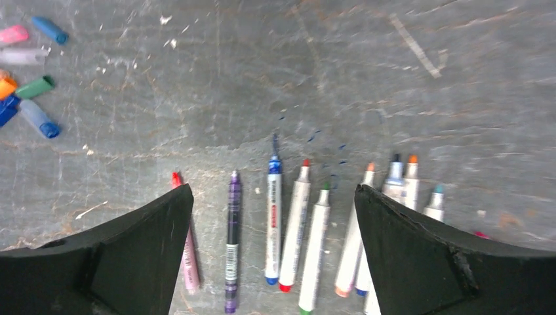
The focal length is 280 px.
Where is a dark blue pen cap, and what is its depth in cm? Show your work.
Pixel: (43, 23)
Edge pixels: (33, 16), (65, 41)
Span in pixels = sqrt((65 - 33)**2 + (41 - 16)**2) = 41 px
Real span ~ 3.6 cm
Distance = focal length * real span / span in pixels = 280 * 3.6 / 41 = 24.6 cm
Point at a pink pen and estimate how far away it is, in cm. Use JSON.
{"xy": [193, 277], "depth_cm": 24.6}
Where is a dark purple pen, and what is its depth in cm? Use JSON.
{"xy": [234, 193], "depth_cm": 24.6}
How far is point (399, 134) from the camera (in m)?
0.244
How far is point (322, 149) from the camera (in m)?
0.248
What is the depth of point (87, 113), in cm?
26.6
